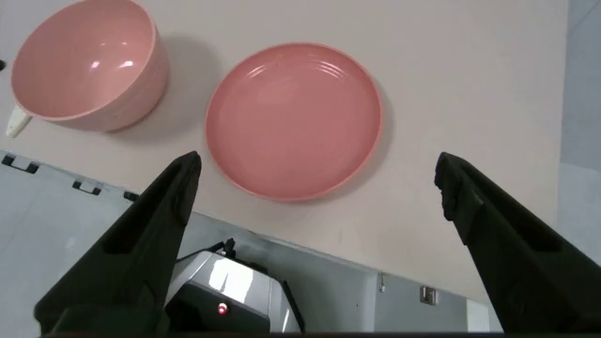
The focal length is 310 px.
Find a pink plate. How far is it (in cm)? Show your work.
Position in the image: (293, 125)
Edge pixels: (232, 182), (353, 61)
Size in the image = sqrt((353 - 232)**2 + (182 - 61)**2) = 171 px
Actual size ~ 16.8 cm
Distance from the camera = focal length * actual size / size in the image = 310 * 16.8 / 171 = 30.5 cm
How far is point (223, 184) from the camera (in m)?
0.30
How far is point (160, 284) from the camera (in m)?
0.09
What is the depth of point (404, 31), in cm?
33.5
